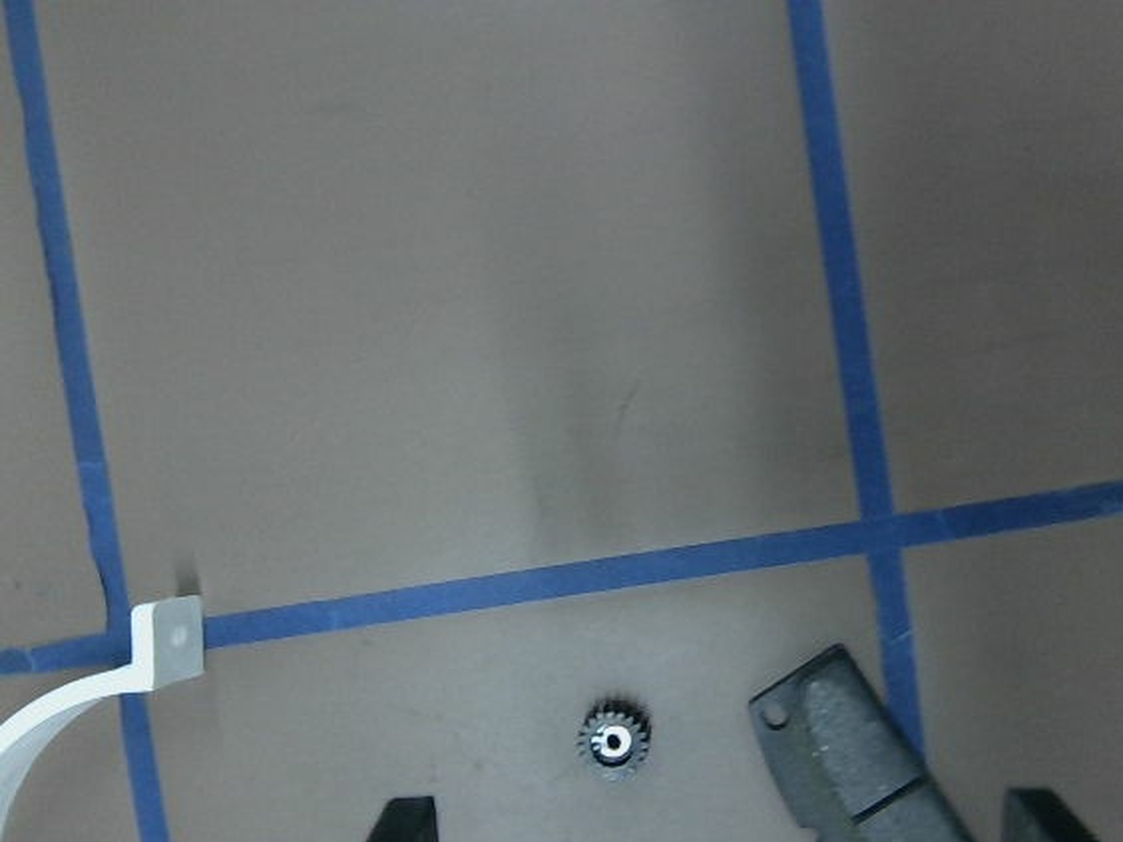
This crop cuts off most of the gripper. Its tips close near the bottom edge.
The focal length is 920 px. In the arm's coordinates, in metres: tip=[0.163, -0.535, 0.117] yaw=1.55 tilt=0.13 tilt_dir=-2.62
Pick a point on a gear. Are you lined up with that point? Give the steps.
Gear: pixel (612, 741)
Going straight down, the gripper lands at: (713, 665)
Gap right in the picture: about -0.032 m
Gap up in the picture: about -0.024 m
Picture right, in the arm's axes = (cos(yaw), sin(yaw)) = (cos(1.55), sin(1.55)) = (0.021, 1.000)
Picture up, in the arm's axes = (-sin(yaw), cos(yaw)) = (-1.000, 0.021)
Move = gap right * picture right + gap up * picture up = -0.032 * (0.021, 1.000) + (-0.024) * (-1.000, 0.021) = (0.023, -0.033) m
Goal = tip + move = (0.163, -0.535) + (0.023, -0.033) = (0.186, -0.568) m
Length of the move = sqrt(0.023^2 + (-0.033)^2) = 0.040 m
Lined up (within 0.02 m)? 0.040 >= 0.02, so no
